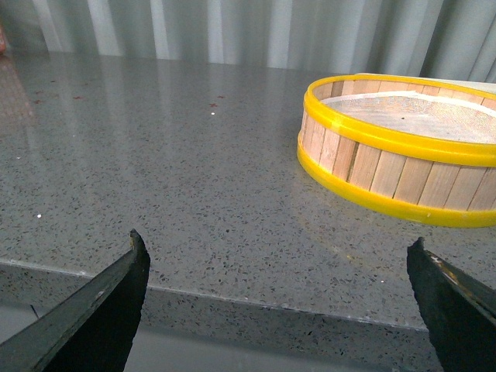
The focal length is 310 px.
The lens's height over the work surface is 142 millimeters.
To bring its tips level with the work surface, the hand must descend 71 millimeters.
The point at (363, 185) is 19 millimeters above the work surface.
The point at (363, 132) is 61 millimeters above the work surface.
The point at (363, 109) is 30 millimeters above the work surface.
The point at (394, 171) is 38 millimeters above the work surface.
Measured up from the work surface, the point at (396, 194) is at 19 millimeters.
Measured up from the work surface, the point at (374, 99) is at 38 millimeters.
